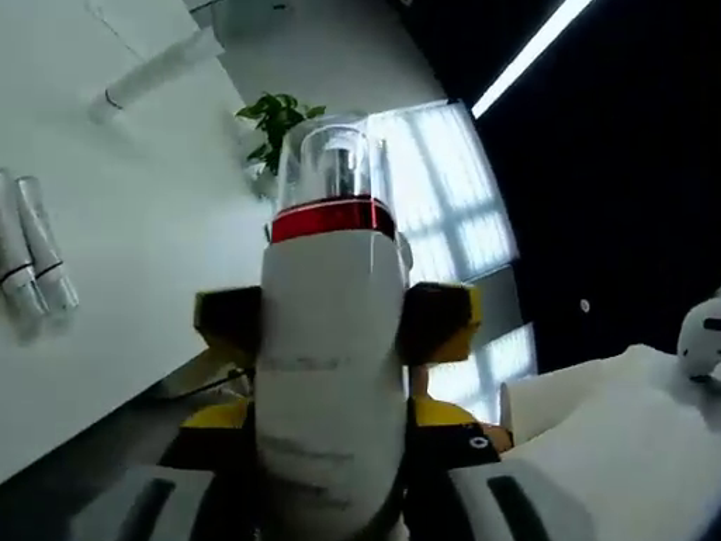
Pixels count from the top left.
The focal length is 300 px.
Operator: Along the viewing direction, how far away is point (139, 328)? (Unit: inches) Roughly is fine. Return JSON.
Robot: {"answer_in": 10}
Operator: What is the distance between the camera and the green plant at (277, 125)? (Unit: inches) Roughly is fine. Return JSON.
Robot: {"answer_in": 38}
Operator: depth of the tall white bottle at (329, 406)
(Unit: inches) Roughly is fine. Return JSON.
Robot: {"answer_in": 3}
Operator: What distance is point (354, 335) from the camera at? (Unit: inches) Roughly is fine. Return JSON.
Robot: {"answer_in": 3}
